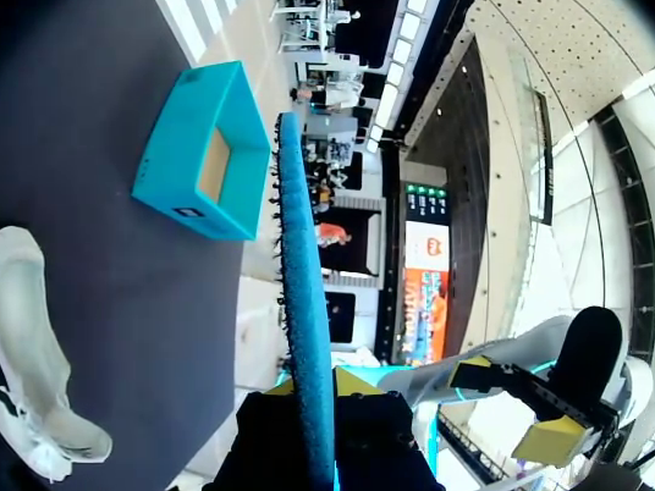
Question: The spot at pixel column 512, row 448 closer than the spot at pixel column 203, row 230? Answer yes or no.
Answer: no

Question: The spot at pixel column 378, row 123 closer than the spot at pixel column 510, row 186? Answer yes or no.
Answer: no

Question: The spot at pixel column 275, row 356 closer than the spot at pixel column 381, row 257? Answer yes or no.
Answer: yes

